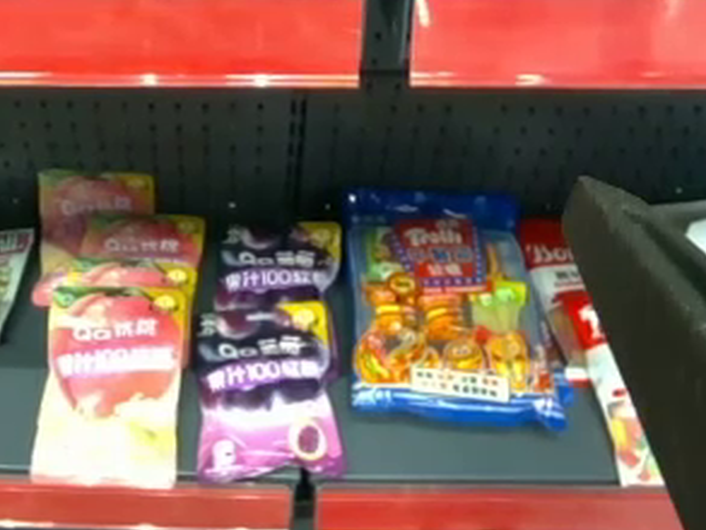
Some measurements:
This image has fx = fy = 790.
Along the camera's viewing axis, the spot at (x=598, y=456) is 0.649 metres out.
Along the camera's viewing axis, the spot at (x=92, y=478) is 0.570 metres out.
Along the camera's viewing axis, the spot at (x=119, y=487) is 0.573 metres out.
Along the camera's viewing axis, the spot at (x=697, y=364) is 0.103 metres out.
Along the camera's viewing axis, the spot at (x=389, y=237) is 0.727 metres out.
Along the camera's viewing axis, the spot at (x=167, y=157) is 0.727 metres out.
